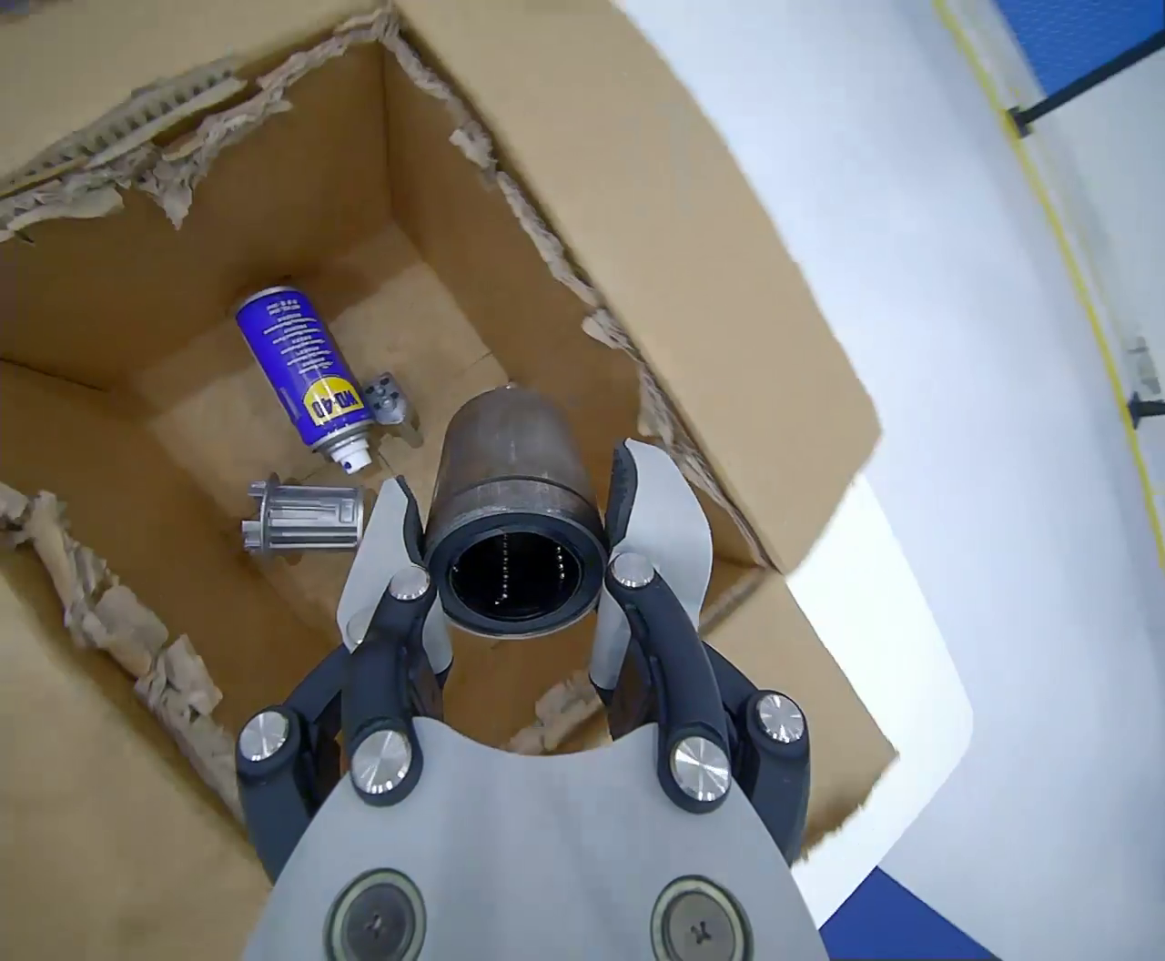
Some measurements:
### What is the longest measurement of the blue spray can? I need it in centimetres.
12.0

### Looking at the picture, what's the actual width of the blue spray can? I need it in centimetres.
4.3

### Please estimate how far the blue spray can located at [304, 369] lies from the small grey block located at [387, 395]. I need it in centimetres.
5.2

